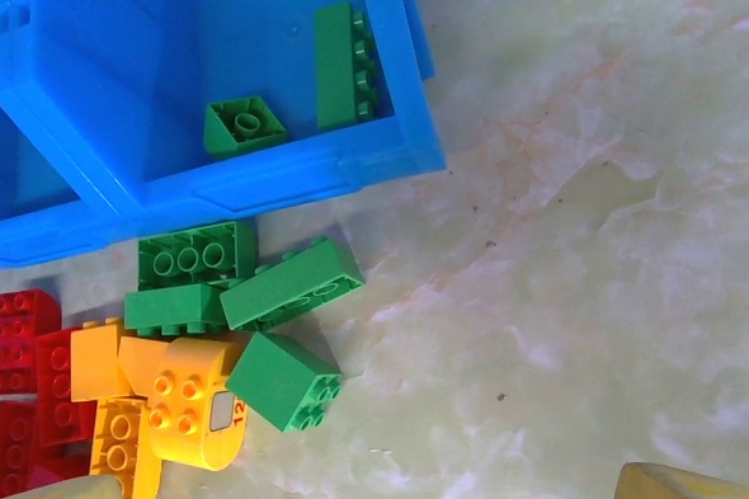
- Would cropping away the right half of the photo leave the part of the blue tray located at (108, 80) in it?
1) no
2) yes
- 2) yes
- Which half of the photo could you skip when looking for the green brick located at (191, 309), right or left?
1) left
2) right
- 2) right
